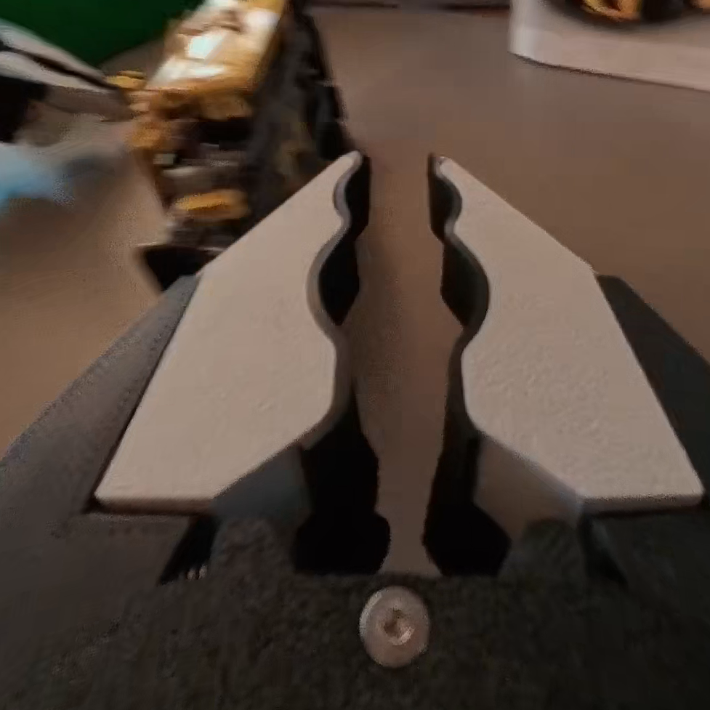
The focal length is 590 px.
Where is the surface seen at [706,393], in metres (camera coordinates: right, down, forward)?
(0.045, 0.004, 0.074)

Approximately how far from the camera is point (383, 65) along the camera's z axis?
46.2 centimetres

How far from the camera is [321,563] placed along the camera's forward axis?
0.694ft

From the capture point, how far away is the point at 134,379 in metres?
0.083

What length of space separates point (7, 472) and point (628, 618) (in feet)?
0.218

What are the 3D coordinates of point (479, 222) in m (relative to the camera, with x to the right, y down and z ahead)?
(0.023, -0.025, 0.104)

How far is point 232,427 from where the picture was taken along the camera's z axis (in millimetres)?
76

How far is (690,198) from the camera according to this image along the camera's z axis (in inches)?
10.96

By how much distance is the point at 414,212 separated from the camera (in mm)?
323

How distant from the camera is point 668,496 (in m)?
0.066

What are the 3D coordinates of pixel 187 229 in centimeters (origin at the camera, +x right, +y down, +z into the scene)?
(-5.6, -4.4, 19.8)

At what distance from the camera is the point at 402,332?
0.884ft

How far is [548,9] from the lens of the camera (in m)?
0.375
